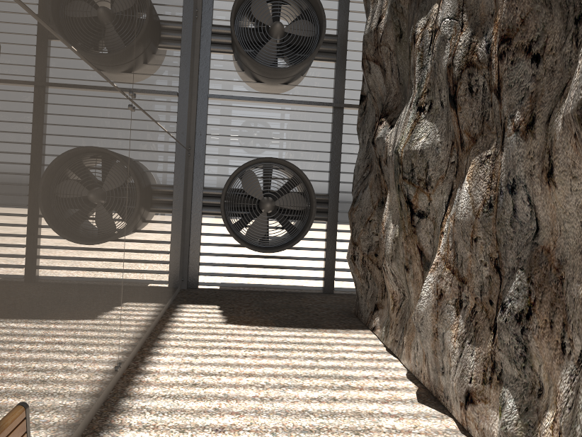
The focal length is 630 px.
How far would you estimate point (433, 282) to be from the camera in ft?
18.1

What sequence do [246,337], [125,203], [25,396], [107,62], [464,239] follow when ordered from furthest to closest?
1. [246,337]
2. [125,203]
3. [464,239]
4. [107,62]
5. [25,396]

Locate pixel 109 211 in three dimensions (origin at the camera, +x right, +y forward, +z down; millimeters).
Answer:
(-1394, 4874, -55)

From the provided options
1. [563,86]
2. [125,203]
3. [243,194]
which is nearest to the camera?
[563,86]

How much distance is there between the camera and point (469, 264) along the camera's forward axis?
198 inches

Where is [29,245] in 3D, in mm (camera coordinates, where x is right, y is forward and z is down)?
(-1264, 3083, 129)

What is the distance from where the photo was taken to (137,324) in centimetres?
660

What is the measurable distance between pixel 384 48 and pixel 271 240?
15.8ft

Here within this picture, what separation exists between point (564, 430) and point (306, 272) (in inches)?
346

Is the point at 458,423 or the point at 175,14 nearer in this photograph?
the point at 458,423

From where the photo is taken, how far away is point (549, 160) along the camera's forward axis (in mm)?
3727

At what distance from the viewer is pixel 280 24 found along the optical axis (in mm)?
10541

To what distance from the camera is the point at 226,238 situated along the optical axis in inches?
470

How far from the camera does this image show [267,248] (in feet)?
35.1

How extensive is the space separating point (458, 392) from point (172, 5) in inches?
228

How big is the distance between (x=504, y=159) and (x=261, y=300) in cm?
692

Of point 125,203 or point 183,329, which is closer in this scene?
point 125,203

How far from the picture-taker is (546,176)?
376cm

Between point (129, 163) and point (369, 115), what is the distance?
5167 millimetres

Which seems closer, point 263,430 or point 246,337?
point 263,430

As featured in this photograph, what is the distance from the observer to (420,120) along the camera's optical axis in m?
6.37

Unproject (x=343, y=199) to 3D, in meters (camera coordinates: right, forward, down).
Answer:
(1.01, 12.09, -0.37)

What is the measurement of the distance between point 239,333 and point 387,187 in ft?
9.11
